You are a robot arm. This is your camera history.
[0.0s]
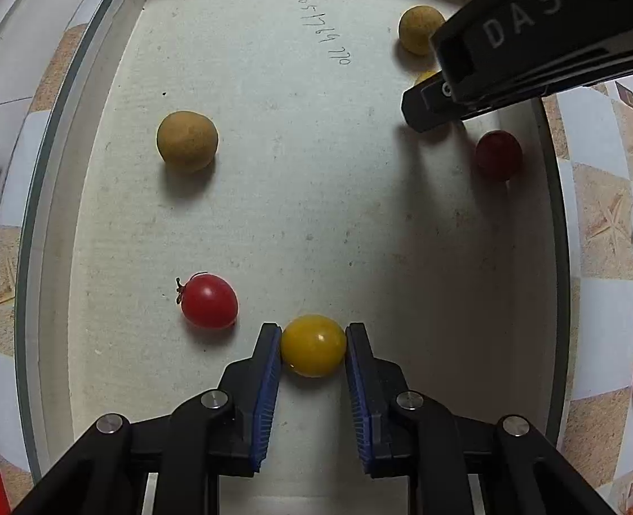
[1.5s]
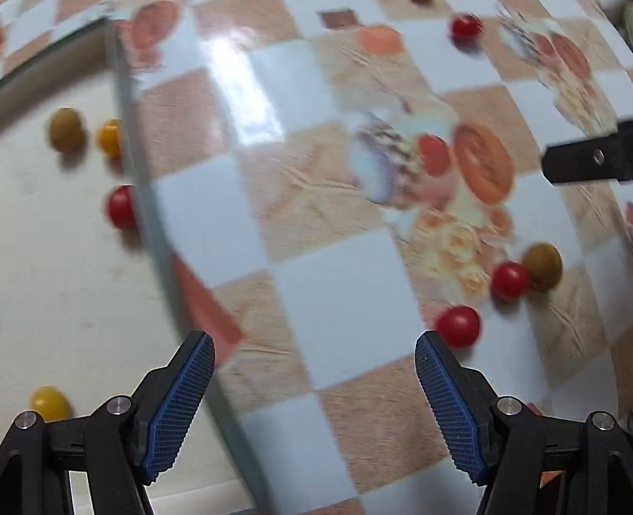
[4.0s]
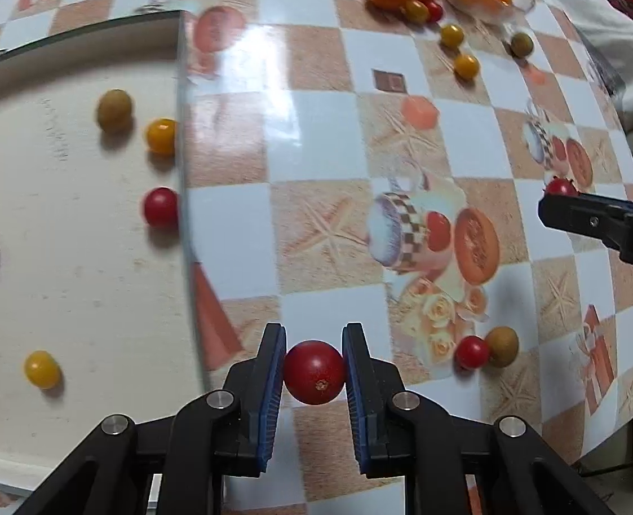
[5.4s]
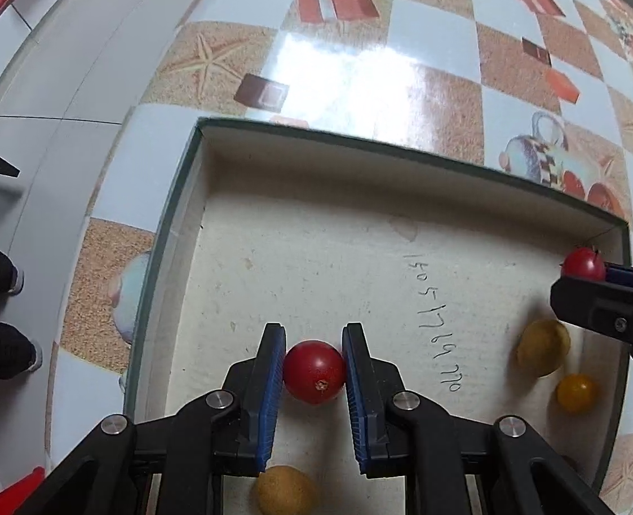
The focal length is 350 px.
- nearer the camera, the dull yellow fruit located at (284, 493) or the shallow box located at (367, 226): the dull yellow fruit
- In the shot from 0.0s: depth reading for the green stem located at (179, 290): 11.6 centimeters
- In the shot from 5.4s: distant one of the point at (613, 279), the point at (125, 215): the point at (125, 215)
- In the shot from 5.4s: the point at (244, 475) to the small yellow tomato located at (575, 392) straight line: 14.9 centimeters
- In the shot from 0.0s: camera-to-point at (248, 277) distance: 13.1 centimeters
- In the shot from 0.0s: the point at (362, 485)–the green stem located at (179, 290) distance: 10.8 centimeters
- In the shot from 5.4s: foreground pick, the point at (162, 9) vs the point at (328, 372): the point at (328, 372)
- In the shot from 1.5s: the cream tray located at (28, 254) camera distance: 15.5 centimeters
